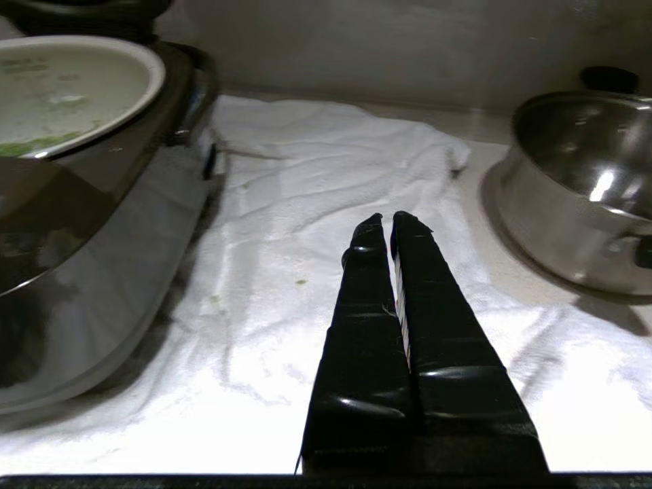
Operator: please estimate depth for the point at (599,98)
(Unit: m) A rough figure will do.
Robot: 0.51 m
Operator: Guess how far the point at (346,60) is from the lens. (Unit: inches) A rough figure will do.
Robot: 25 in
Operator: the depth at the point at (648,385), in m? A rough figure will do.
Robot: 0.29 m
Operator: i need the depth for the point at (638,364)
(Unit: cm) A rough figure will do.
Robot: 29 cm
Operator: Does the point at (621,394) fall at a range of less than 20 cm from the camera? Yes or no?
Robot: no
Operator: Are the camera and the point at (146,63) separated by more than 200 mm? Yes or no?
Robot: yes
